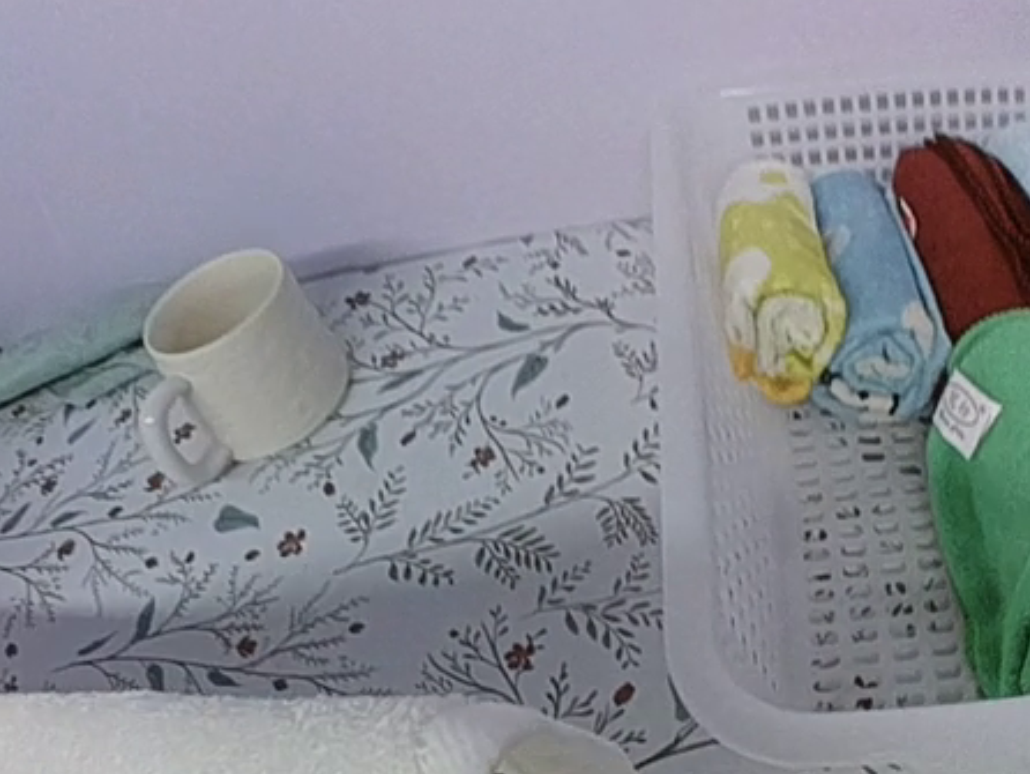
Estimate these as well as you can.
Turning the picture 90 degrees anticlockwise into portrait, which half would hold the mug, the bottom or top? Format: JSON
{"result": "bottom"}
Which thirds line would the mug have to cross the centre of the frame to reach: right or left? Format: JSON
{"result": "right"}
